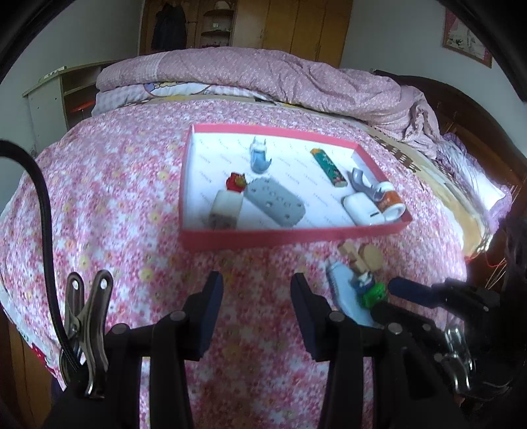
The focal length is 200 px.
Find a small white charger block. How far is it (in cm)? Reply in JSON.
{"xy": [224, 215], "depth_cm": 16.6}
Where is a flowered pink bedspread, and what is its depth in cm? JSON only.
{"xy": [112, 173], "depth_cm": 19.7}
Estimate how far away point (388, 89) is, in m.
0.555
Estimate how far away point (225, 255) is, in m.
0.174
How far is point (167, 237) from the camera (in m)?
0.172
